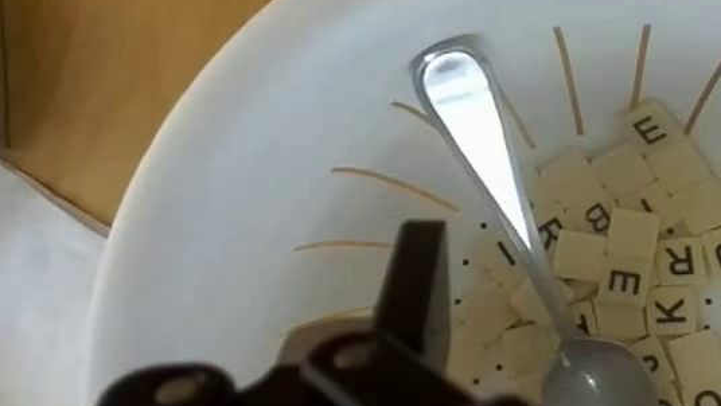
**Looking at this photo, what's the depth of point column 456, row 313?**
Looks like 39.1 centimeters.

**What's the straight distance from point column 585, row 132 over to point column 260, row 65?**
roughly 15.9 centimeters

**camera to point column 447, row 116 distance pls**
About 29.6 centimeters from the camera.

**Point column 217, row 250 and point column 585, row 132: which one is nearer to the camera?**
point column 217, row 250

